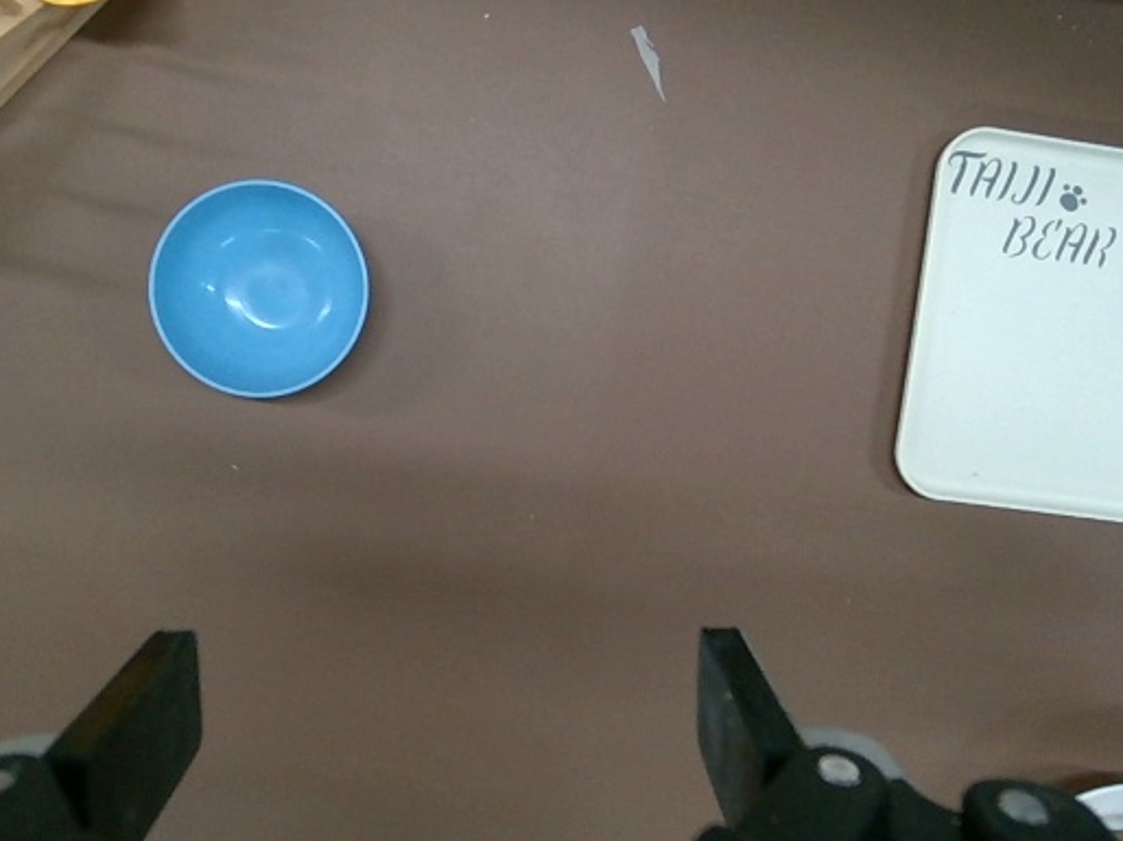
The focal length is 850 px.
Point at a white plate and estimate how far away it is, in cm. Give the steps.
Location: (1049, 403)
Edges: (1043, 509), (1089, 145)
Apparent size = sqrt((1089 - 1043)^2 + (509 - 145)^2) = 367 px
True size: about 26.5 cm
Depth = focal length * true size / apparent size = 850 * 26.5 / 367 = 61.4 cm
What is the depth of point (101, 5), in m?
0.57
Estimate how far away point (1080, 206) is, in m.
0.60
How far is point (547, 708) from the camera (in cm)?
59.5
